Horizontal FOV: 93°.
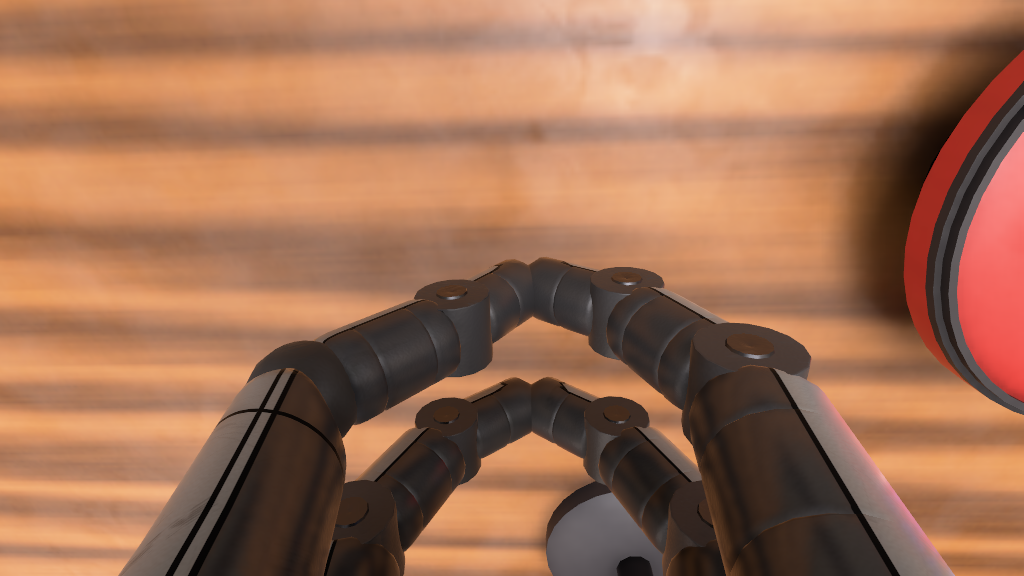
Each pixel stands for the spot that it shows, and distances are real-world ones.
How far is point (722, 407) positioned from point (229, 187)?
9.98 inches

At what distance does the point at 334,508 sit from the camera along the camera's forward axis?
2.47 inches

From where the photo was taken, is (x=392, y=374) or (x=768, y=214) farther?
(x=768, y=214)

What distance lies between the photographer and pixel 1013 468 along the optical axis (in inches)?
11.53

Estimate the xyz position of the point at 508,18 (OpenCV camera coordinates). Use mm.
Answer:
(-2, -116, 210)

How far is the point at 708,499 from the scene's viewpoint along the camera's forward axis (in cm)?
6.4

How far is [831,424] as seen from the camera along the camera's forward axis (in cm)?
6.1

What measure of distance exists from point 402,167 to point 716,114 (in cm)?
14.8

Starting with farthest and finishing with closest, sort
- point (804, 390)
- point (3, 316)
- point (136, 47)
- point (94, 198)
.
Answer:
1. point (3, 316)
2. point (94, 198)
3. point (136, 47)
4. point (804, 390)

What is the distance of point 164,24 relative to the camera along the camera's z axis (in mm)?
216

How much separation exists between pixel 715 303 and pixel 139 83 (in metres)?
0.300

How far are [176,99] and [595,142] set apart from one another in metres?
0.197

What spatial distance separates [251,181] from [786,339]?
245 millimetres

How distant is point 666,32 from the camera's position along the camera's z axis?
21.0 cm

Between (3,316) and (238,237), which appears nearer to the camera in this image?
(238,237)

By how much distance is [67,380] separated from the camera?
11.55 inches

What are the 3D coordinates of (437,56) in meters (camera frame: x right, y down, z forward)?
(-0.033, -0.103, 0.217)

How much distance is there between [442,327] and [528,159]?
0.509 feet

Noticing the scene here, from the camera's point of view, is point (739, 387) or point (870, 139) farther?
point (870, 139)

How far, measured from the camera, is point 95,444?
312mm

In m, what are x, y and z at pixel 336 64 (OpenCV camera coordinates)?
(-0.079, -0.101, 0.219)

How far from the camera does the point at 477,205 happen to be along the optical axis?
24.2 centimetres

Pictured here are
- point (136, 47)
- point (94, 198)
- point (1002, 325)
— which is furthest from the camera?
point (94, 198)
